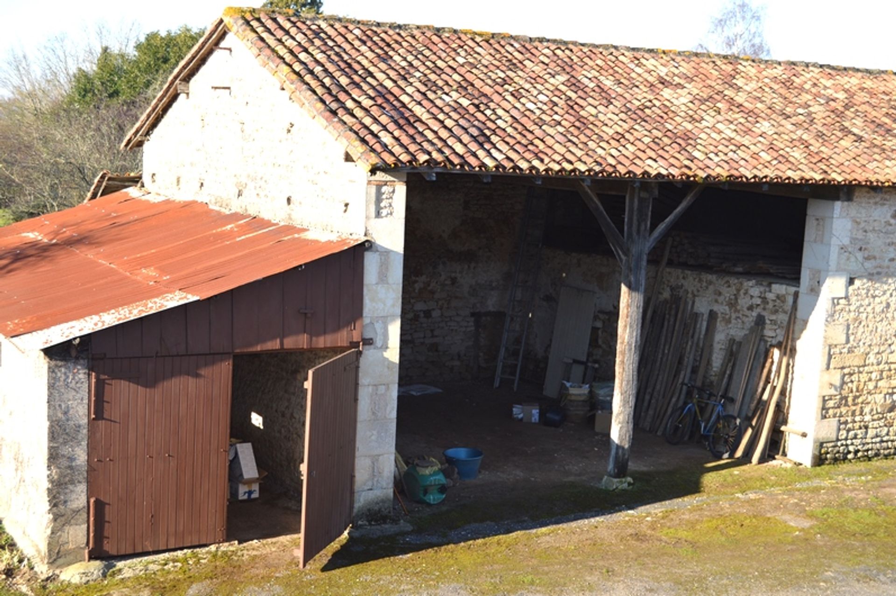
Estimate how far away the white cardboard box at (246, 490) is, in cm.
1092.2
